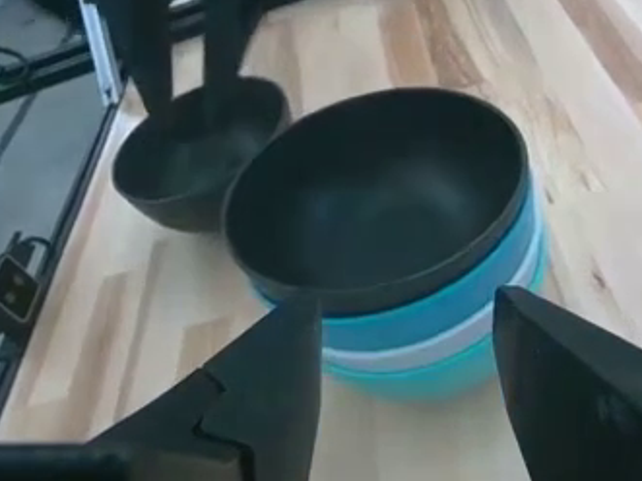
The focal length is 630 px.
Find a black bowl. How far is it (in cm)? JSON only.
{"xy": [373, 204], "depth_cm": 35.7}
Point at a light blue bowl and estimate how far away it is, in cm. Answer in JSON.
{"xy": [433, 383], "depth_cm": 29.1}
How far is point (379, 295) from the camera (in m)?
0.250
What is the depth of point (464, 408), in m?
0.344
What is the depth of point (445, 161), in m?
0.345
